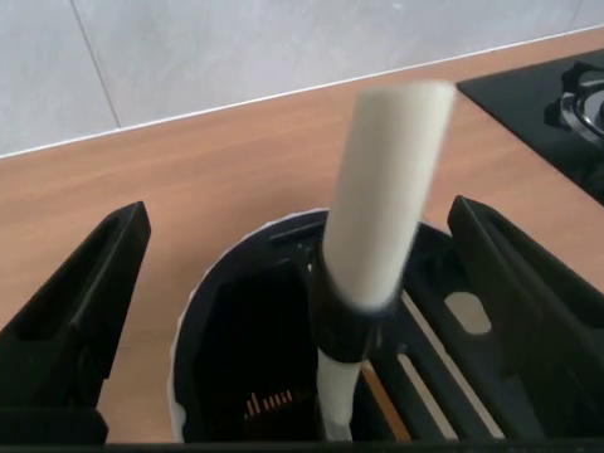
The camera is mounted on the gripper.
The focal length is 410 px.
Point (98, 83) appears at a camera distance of 53 cm.
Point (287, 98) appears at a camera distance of 62 cm.
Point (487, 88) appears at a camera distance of 59 cm.
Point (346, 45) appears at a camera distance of 63 cm.
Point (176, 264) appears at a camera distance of 40 cm.
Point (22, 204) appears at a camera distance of 44 cm.
